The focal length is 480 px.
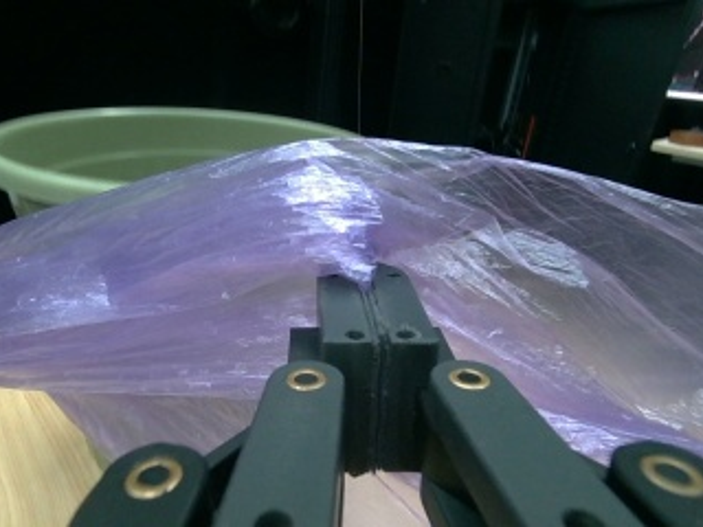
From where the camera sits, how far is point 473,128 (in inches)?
61.96

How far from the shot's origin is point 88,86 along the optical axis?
3.978 ft

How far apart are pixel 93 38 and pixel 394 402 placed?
143.2 cm

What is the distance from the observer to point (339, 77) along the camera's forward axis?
1554 millimetres

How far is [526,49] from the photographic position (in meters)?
1.934

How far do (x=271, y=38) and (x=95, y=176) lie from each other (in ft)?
4.415

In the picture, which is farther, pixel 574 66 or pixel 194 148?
pixel 574 66

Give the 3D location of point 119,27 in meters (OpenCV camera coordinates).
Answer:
(-0.614, -0.626, 1.217)

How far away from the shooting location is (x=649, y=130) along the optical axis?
4.770 ft

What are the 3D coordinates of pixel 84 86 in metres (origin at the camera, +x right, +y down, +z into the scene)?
(-0.703, -0.467, 1.205)

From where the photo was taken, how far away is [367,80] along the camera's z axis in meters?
1.565

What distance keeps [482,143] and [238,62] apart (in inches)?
41.34

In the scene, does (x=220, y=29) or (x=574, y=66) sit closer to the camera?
(x=220, y=29)

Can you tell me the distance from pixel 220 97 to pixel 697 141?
52.79 inches

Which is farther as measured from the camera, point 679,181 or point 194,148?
point 679,181

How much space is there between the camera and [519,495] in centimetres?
5.0

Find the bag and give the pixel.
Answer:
[403, 253]

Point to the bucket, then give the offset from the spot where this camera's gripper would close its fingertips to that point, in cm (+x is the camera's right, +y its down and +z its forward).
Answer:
(117, 137), offset (-16.6, -9.6, 21.2)

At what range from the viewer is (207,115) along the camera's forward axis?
0.357m
